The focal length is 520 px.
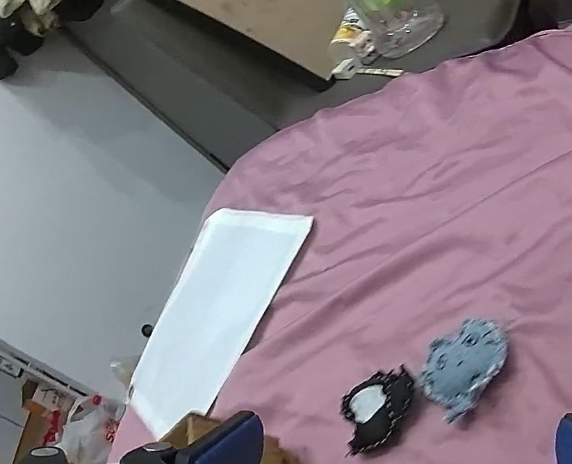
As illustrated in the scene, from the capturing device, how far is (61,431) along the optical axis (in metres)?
1.626

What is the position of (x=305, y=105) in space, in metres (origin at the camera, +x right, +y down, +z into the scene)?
(0.028, -0.218, 0.879)

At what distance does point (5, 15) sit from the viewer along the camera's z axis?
112.1 cm

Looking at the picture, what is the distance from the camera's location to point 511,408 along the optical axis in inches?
10.43

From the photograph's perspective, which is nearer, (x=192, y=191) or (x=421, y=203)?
(x=421, y=203)

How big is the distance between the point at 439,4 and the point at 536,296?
24.47 inches

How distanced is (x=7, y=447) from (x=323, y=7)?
249.0cm

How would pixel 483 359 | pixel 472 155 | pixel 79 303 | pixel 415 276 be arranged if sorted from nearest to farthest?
1. pixel 483 359
2. pixel 415 276
3. pixel 472 155
4. pixel 79 303

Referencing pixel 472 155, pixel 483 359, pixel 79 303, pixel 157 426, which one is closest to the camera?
pixel 483 359

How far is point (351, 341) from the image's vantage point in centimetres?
40.2

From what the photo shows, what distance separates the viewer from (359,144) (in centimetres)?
58.0

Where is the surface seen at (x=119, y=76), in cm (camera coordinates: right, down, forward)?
(-59.2, -53.7, 168.5)

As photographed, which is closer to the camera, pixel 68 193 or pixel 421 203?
pixel 421 203

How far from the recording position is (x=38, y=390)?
1810 mm

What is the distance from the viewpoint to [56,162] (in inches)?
60.35

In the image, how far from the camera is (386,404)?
1.033ft

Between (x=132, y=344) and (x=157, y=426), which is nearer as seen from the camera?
(x=157, y=426)

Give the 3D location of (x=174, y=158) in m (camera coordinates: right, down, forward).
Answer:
(-0.403, -0.262, 1.809)

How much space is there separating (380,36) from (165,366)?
21.65 inches

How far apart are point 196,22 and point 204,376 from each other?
0.599 metres

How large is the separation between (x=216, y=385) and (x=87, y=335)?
3.808ft

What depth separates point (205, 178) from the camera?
188.0 cm

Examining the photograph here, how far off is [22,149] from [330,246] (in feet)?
4.365
